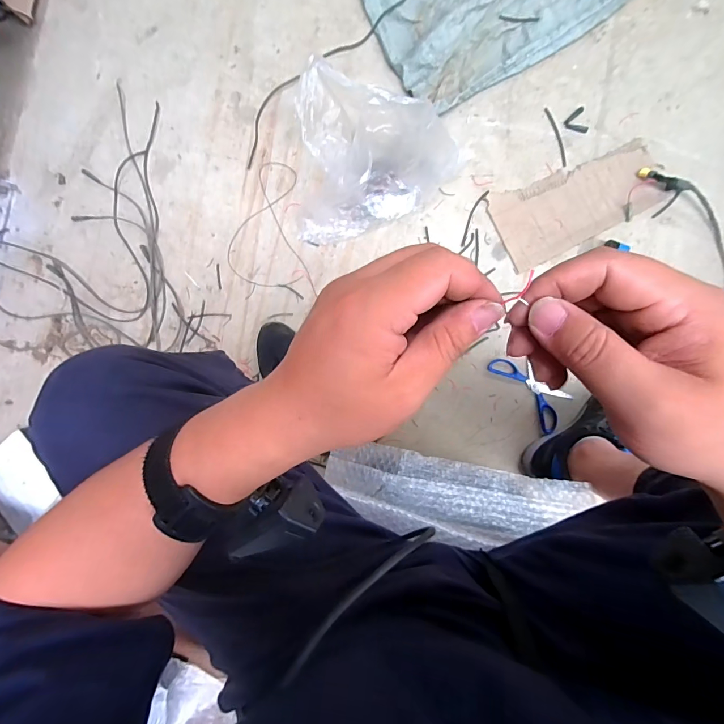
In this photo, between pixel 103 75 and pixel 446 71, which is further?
pixel 103 75

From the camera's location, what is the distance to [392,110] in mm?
561

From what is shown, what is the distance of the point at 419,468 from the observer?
520 mm

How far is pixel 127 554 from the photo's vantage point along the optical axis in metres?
0.214

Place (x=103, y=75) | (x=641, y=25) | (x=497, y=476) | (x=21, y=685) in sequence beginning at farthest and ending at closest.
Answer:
(x=103, y=75), (x=641, y=25), (x=497, y=476), (x=21, y=685)

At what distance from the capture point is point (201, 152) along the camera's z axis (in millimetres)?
764

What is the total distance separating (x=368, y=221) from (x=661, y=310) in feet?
2.057

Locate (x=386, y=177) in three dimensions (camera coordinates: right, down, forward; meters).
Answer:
(0.045, -0.335, 0.681)

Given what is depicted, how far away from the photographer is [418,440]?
740mm

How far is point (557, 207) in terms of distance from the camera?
27.64 inches

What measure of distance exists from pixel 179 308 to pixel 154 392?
55.7 centimetres

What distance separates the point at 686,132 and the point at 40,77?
4.264 feet

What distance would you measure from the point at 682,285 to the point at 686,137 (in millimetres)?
817

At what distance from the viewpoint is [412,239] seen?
73.3 cm

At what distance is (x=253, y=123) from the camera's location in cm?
75.4

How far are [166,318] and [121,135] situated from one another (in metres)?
0.391

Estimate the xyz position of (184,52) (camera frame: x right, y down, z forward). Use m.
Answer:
(-0.358, -0.626, 0.759)

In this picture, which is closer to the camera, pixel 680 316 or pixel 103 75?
pixel 680 316

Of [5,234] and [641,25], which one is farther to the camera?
[5,234]

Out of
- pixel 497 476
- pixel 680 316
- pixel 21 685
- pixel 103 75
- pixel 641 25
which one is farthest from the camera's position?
pixel 103 75

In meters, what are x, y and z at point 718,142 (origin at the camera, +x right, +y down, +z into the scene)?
(0.654, -0.403, 0.689)

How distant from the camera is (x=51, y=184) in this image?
2.610 ft

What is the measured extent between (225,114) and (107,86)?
0.855 feet
